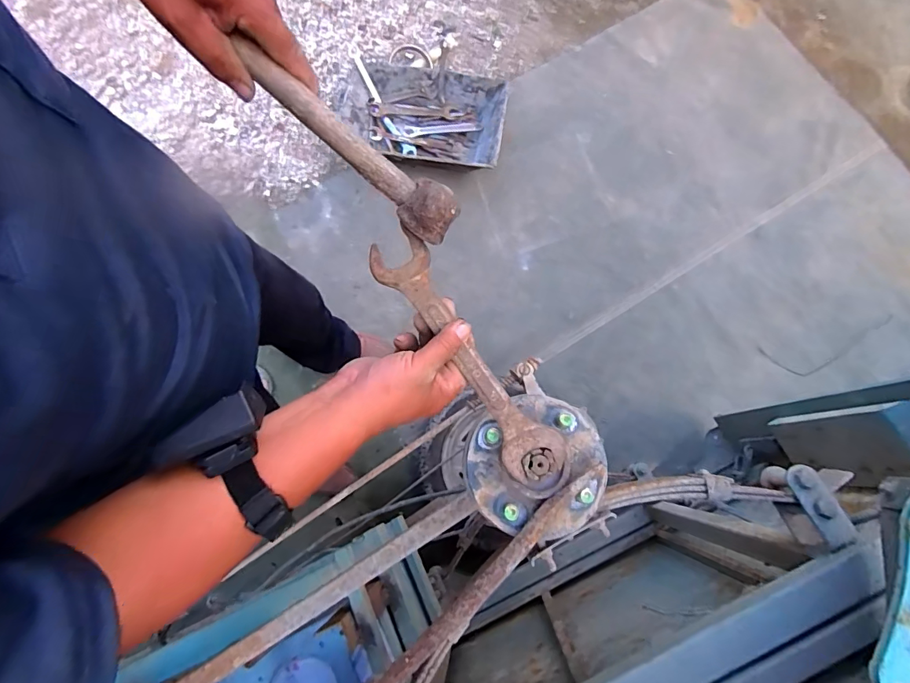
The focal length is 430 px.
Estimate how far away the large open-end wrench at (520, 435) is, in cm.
39.3
